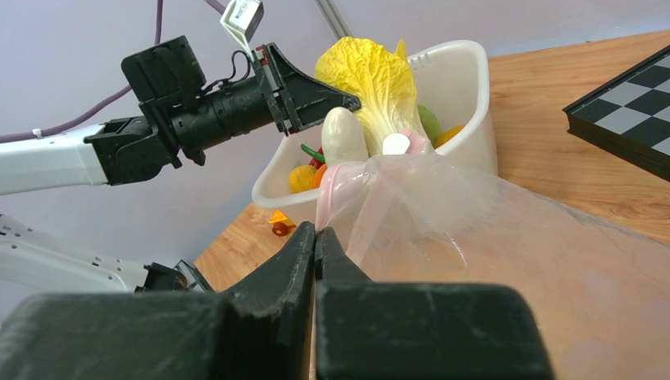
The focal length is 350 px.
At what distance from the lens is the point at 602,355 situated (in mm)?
271

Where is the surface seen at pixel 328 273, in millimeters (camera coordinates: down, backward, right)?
(22, -91, -2)

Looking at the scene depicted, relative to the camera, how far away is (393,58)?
41.2 centimetres

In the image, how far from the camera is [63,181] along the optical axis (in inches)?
14.75

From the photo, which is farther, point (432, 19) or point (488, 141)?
point (432, 19)

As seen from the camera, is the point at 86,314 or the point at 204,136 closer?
the point at 86,314

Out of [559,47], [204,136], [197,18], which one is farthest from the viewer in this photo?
[197,18]

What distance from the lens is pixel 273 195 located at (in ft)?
1.731

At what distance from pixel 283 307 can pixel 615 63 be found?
658 millimetres

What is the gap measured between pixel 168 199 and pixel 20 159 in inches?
17.20

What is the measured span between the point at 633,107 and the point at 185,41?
49.6cm

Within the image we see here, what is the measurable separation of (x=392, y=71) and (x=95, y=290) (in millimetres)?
467

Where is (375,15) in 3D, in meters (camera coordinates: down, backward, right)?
(-0.440, -0.876, 0.102)

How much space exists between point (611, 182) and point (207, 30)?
795mm

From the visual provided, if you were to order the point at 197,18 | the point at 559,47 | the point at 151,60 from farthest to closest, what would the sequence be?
the point at 197,18 → the point at 559,47 → the point at 151,60

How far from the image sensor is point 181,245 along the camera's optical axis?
2.696 feet

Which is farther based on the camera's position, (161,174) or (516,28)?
(161,174)

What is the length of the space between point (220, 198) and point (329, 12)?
574mm

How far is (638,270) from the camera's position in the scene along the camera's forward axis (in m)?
0.308

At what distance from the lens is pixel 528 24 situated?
653mm

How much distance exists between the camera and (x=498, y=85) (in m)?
0.639

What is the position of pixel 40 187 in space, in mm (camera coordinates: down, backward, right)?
(-3, -376, -324)

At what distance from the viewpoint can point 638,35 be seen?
0.534 metres
